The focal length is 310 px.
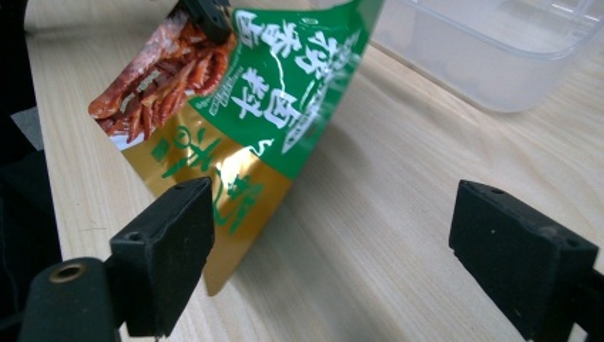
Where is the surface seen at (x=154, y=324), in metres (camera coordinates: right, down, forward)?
(-0.032, 0.033, 0.066)

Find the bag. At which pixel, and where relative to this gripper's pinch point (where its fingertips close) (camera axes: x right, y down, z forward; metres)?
(271, 79), offset (-0.026, -0.058, 0.062)

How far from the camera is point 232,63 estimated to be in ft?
0.655

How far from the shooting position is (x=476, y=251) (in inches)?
3.40

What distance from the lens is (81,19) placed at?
354 millimetres

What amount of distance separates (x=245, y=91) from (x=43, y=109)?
0.678 feet

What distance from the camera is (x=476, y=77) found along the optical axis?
183 millimetres

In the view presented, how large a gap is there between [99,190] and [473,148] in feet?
0.798

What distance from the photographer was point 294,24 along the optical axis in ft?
0.557

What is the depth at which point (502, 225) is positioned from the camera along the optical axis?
76 millimetres

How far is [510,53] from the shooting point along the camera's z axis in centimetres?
15.8

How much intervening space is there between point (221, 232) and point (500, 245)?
11.7cm

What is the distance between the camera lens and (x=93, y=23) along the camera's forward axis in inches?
13.56

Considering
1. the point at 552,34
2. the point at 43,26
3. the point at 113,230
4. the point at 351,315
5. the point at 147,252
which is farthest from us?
the point at 43,26

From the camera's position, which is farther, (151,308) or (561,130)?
(561,130)

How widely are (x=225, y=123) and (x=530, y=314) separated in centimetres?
16.6

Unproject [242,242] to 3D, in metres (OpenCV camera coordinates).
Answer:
(-0.027, 0.034, 0.145)

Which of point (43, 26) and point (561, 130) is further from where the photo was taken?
point (43, 26)
